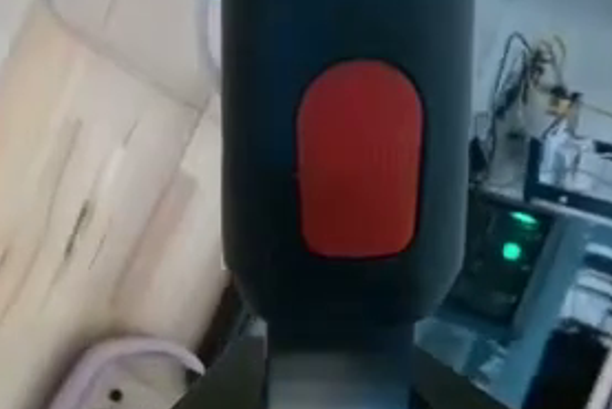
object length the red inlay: 0.02 metres.
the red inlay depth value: 0.07 metres.
